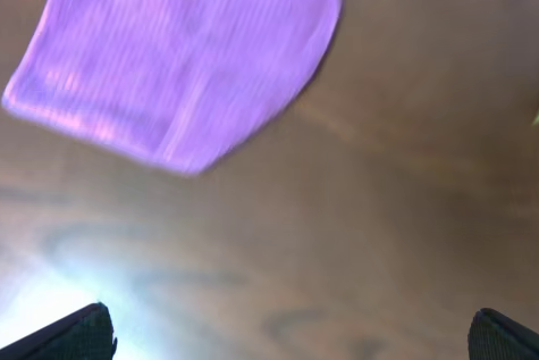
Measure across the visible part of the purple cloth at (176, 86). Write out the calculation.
Physical span ≈ 30.7 cm
Opposite edges: (8, 86), (303, 86)
Apparent span = 303 - 8 = 295 px
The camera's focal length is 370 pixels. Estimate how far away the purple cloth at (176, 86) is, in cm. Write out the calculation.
Depth = focal length · physical span / apparent span = 370 · 30.7 / 295 = 38.5 cm
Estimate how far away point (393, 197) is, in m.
0.397
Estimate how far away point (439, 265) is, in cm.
39.0
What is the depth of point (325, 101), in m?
0.407
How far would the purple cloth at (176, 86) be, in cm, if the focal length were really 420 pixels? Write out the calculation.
Depth = focal length · physical span / apparent span = 420 · 30.7 / 295 = 43.7 cm
